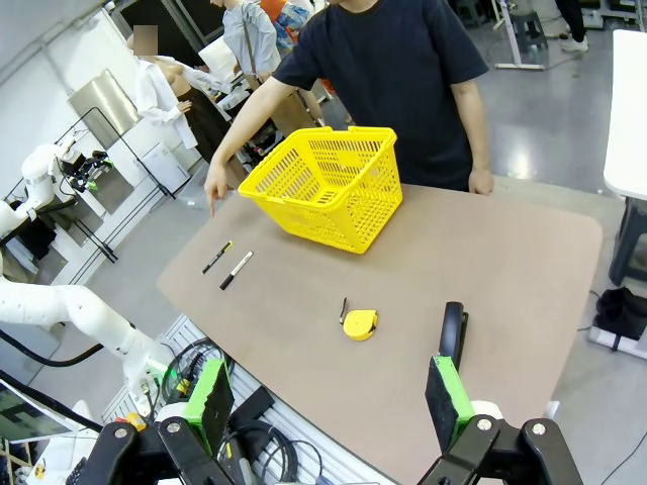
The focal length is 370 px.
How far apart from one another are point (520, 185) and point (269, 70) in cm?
166.0

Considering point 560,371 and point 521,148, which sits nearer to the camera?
point 560,371

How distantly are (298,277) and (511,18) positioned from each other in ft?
11.741

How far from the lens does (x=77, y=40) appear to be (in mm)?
3219

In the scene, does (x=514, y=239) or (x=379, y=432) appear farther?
(x=514, y=239)

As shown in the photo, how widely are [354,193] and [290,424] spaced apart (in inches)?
20.98

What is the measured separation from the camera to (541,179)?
1918 mm

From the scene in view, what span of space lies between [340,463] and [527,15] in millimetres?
3997

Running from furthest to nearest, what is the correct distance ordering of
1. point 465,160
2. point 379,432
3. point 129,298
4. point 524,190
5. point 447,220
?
point 129,298, point 524,190, point 465,160, point 447,220, point 379,432

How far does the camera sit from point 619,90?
78.5 cm

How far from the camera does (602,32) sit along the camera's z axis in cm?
264.5

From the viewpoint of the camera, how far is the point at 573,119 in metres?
2.095

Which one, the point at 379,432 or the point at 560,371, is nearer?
the point at 560,371

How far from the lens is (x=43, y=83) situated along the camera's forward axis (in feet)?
10.203

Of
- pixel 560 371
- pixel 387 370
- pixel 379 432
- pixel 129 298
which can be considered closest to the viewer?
pixel 560 371

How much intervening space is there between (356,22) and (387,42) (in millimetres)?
92

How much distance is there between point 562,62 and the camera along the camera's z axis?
2594mm

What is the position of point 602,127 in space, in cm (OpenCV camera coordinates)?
(194.1, -85.0, 192.8)

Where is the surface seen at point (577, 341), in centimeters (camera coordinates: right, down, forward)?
(105.6, 38.1, 123.4)

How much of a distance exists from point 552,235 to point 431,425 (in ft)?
1.385

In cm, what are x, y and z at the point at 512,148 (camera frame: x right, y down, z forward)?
(127.2, -68.7, 219.0)

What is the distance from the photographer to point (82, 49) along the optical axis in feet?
10.825

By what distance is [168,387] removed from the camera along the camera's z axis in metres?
0.983
